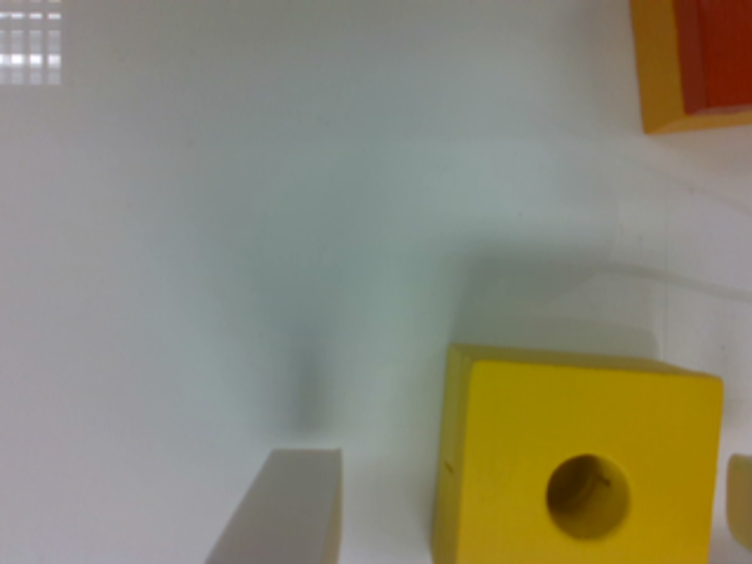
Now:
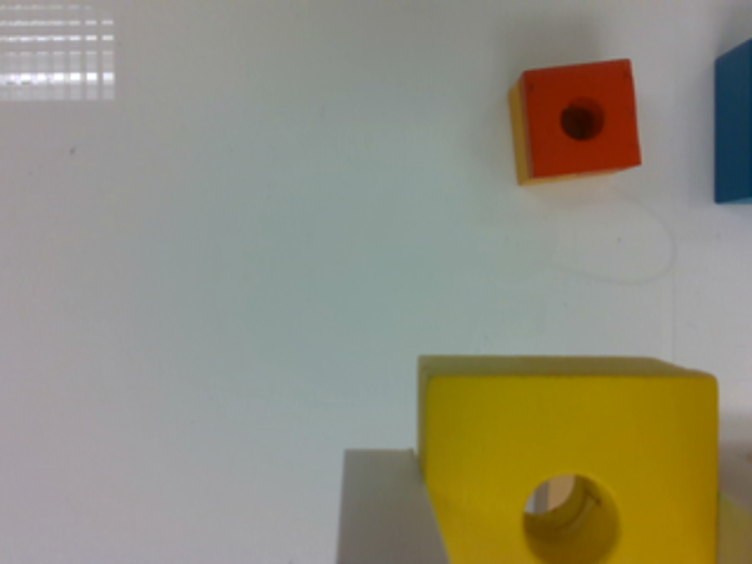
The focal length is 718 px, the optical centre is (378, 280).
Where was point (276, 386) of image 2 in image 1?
[198, 497]
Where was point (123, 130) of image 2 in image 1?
out of view
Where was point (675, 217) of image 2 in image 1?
out of view
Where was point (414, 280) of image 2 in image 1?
[455, 304]
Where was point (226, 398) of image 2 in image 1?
[105, 520]
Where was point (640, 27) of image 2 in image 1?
out of view
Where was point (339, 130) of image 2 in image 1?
[321, 25]
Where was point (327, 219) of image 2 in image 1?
[297, 190]
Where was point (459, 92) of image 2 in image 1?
out of view
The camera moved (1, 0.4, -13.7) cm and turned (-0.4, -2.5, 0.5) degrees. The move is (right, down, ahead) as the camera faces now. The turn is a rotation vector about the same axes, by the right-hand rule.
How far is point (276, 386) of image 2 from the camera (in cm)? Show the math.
Match in image 1: (198, 497)
Lens distortion: small
With the camera's turn undone = (198, 497) rotated by (0.4, 2.5, -0.5) degrees = (233, 491)
Shift in y = 491 - 386 = 105 px
Pixels from centre = 491 - 280 = 211 px
Depth = (focal length × move down - pixels from centre × move ahead) / shift = (718 × 0.4 - 211 × (-13.7)) / 105 = (287.2 - (-2890.7)) / 105 = 3177.9 / 105 = 30.3 cm
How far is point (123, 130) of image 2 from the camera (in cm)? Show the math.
Match in image 1: out of view, so can't triangulate
Depth by eye ≈ 29.9 cm
